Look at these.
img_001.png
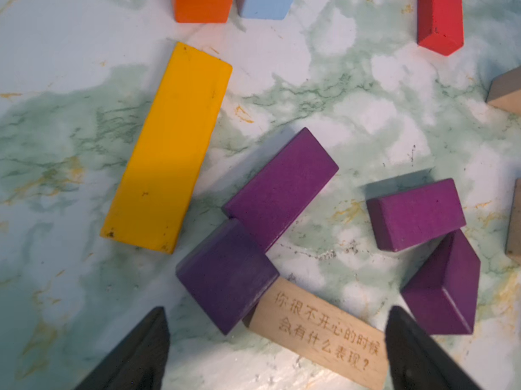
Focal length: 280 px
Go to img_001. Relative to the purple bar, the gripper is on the left.
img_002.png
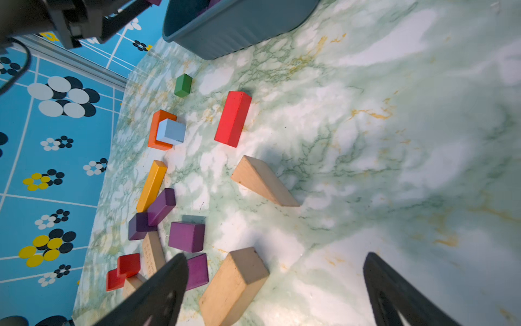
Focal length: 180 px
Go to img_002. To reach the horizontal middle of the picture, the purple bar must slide right.
